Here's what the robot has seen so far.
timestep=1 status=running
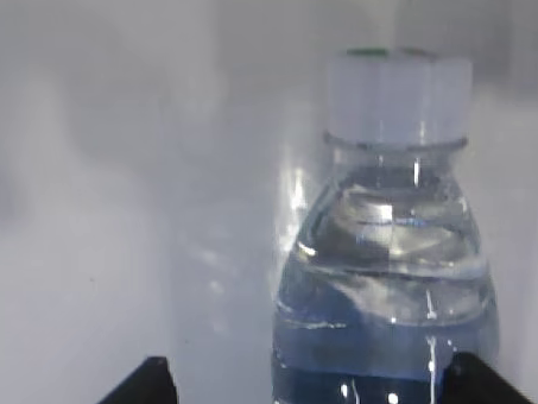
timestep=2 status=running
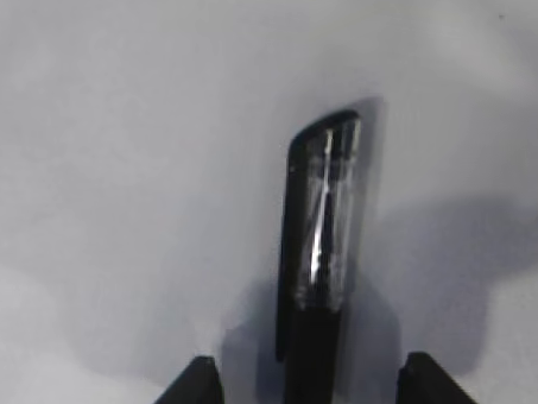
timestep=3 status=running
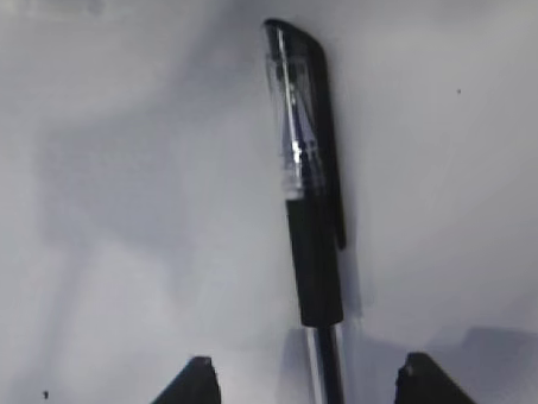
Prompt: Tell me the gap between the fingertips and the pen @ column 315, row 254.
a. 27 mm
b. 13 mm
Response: a. 27 mm

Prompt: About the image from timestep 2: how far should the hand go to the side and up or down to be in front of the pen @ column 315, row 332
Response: right: 2 mm, up: 11 mm

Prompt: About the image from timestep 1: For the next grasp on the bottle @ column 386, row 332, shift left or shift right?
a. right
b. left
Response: a. right

